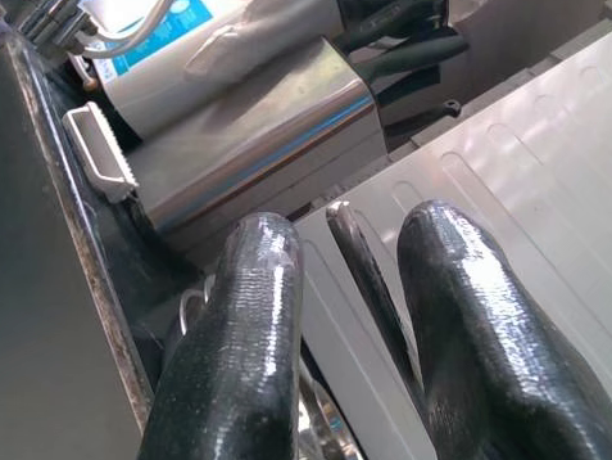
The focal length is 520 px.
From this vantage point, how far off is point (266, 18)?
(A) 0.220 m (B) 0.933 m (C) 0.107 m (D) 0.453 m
(D) 0.453 m
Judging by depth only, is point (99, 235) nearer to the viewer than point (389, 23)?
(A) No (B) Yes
(B) Yes
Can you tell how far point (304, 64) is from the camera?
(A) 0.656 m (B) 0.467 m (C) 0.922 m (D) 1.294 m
(B) 0.467 m
